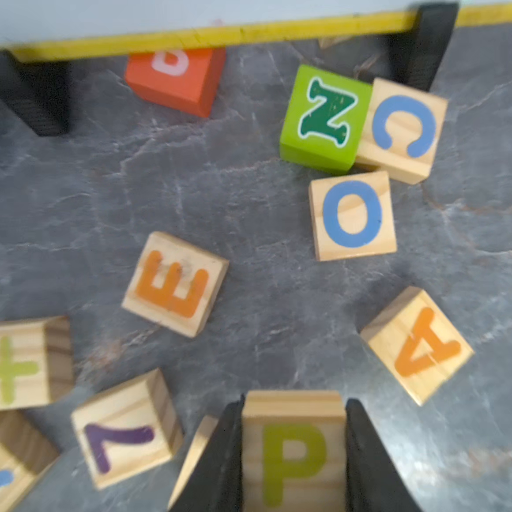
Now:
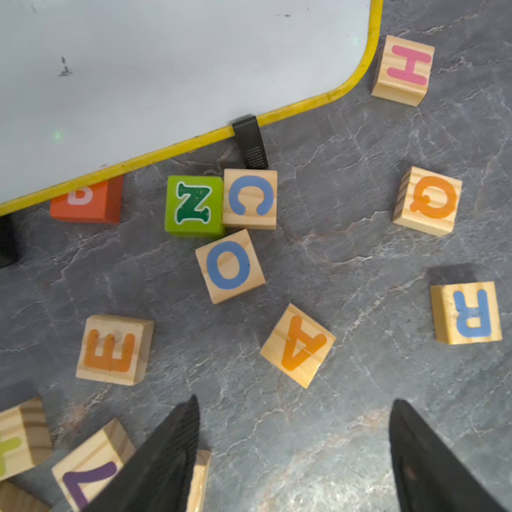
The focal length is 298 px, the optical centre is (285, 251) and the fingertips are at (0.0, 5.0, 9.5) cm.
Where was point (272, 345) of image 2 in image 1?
[388, 337]
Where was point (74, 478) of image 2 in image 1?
[98, 433]
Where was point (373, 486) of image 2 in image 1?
out of view
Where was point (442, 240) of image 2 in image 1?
out of view
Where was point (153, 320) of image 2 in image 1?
[229, 260]
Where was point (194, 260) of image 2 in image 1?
[302, 195]
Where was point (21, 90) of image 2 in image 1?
out of view
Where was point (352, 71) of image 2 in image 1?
out of view
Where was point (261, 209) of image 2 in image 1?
[414, 149]
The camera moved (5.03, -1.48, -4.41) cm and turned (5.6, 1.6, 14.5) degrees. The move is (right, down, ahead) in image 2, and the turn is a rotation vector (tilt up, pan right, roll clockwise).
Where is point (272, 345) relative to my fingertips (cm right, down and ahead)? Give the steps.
Match in image 1: (388, 337)
Lens distortion: small
Without the rotation = (388, 337) rotated by (-5.6, -1.6, -14.5) degrees = (404, 340)
Disparity in x = 404 - 272 = 132 px
Pixels from centre = 404 - 285 = 119 px
Depth = (focal length * move right - pixels from centre * move ahead) / disparity = (298 * 5.03 - 119 * (-4.41)) / 132 = (1498.94 - (-524.79)) / 132 = 2023.73 / 132 = 15.3 cm
Right of the camera ≈ -0.6 cm
Down from the camera ≈ 4.5 cm
Offset = (right, down, depth) - fingertips = (-0.6, 4.5, 15.3) - (0.0, 5.0, 9.5) = (-0.6, -0.5, 5.8) cm
Is that point where the fingertips would close? no
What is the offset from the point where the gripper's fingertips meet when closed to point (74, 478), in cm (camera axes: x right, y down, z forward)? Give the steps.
Match in image 1: (98, 433)
Lens distortion: small
Without the rotation = (98, 433) rotated by (-5.6, -1.6, -14.5) degrees = (132, 527)
Disparity in x = 132 - 74 = 58 px
Pixels from centre = 132 - 285 = -153 px
Depth = (focal length * move right - pixels from centre * move ahead) / disparity = (298 * 5.03 - (-153) * (-4.41)) / 58 = (1498.94 - 674.73) / 58 = 824.21 / 58 = 14.2 cm
Right of the camera ≈ -10.1 cm
Down from the camera ≈ 10.2 cm
Offset = (right, down, depth) - fingertips = (-10.1, 10.2, 14.2) - (0.0, 5.0, 9.5) = (-10.1, 5.2, 4.7) cm
Is that point where the fingertips would close? no
